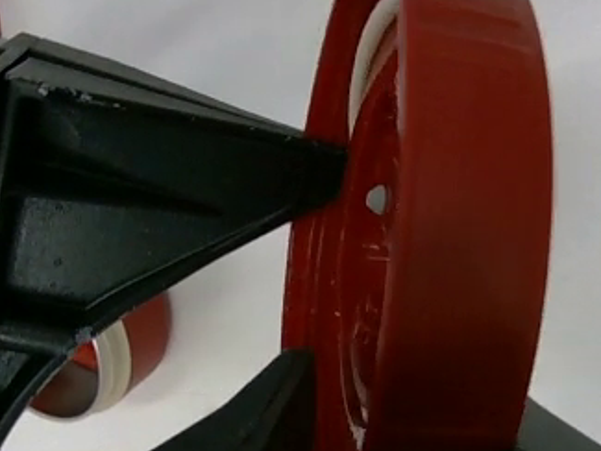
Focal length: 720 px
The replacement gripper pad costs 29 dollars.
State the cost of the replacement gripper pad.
29 dollars

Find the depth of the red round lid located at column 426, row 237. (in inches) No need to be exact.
3 inches

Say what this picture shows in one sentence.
Black gripper fingers are at a round, dark red, lid-like object, with a red cylindrical object lying on the pale surface behind.

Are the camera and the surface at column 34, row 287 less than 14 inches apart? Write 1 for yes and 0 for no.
1

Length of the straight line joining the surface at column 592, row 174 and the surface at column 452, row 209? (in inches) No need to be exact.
8 inches

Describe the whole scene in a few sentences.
A round, dark red object with a raised rim is tilted up close to the camera, between black gripper fingers. At the lower left, partly hidden by the gripper, a red cylindrical object with a pale band around its open end lies on its side. The background is a plain, pale surface.

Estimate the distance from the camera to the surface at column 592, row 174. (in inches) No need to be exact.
10 inches

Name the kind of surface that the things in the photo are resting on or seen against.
A plain white or pale grey surface.

